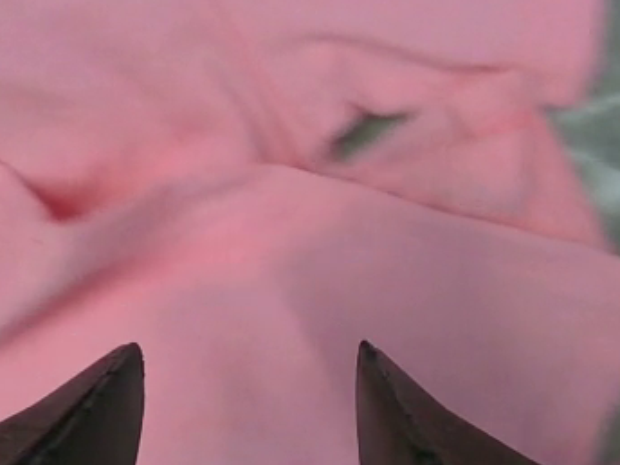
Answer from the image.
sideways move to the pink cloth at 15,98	0.072 m to the left
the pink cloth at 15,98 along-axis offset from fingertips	0.094 m
